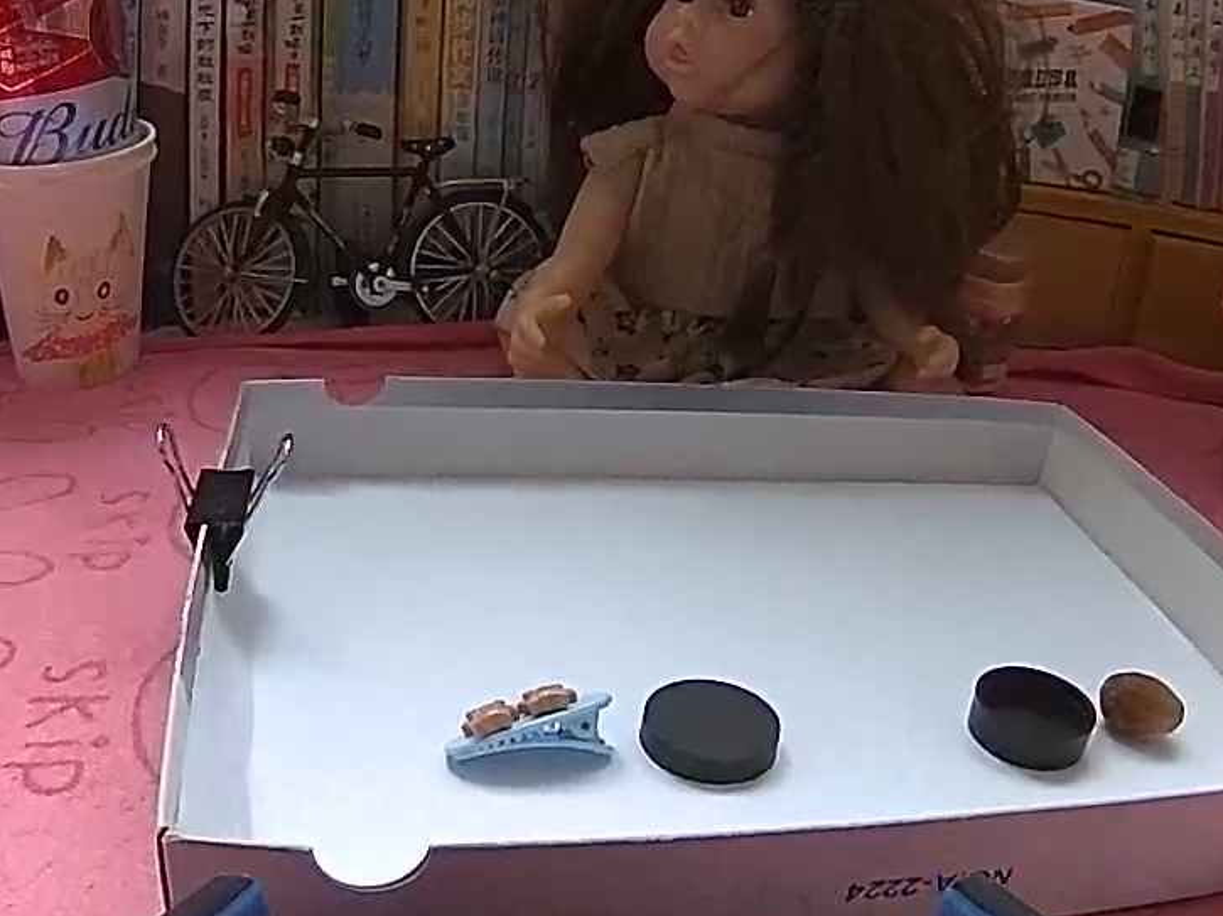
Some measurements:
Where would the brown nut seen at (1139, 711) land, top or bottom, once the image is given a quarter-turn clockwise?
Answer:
Bottom.
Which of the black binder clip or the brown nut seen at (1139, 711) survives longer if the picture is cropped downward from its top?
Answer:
The brown nut.
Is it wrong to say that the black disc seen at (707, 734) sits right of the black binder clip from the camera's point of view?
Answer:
No.
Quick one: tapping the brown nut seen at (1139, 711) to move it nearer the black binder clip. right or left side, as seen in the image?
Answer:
Right.
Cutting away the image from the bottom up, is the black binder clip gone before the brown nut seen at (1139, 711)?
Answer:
No.
